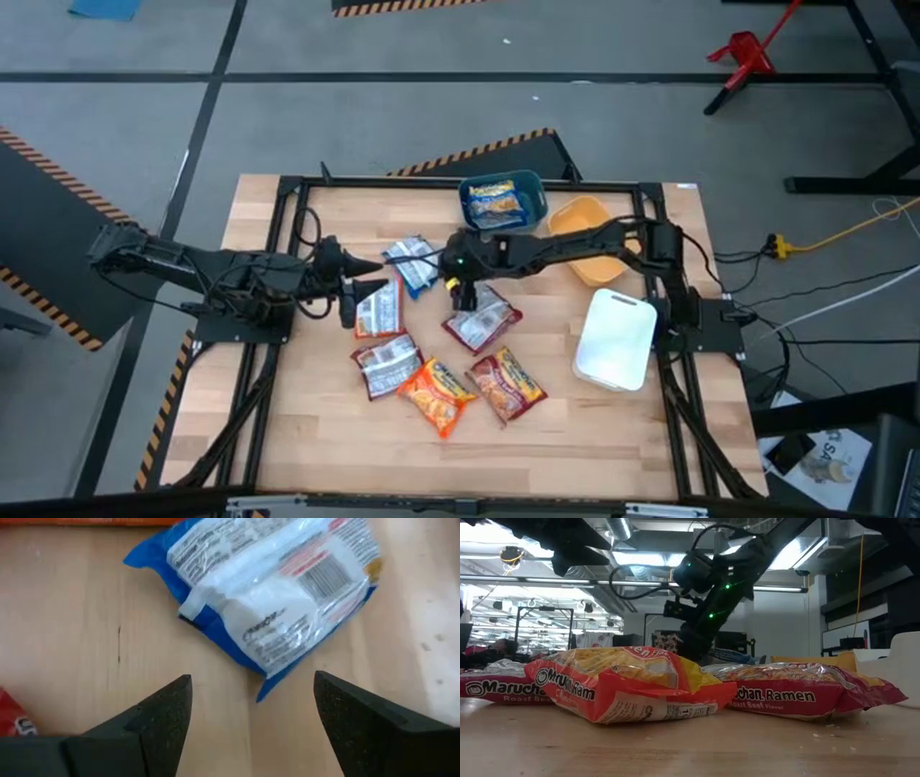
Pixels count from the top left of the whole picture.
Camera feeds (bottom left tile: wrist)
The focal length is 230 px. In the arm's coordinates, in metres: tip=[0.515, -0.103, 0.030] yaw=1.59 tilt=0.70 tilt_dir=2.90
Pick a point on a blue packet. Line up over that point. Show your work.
Blue packet: at (269, 590)
Where the gripper would land: (238, 694)
Gap right in the image: about 0.010 m
Gap up in the image: about 0.051 m
Image right, in the arm's axes = (cos(yaw), sin(yaw)) = (cos(1.59), sin(1.59)) = (-0.019, 1.000)
Image up, in the arm's axes = (-sin(yaw), cos(yaw)) = (-1.000, -0.019)
Move = gap right * image right + gap up * image up = 0.010 * (-0.019, 1.000) + 0.051 * (-1.000, -0.019) = (-0.051, 0.009) m
New position = tip + move = (0.515, -0.103) + (-0.051, 0.009) = (0.464, -0.094) m
Distance to move = sqrt((-0.051)^2 + 0.009^2) = 0.052 m
Lined up before moving (within 0.02 m)? 0.052 >= 0.02, so no
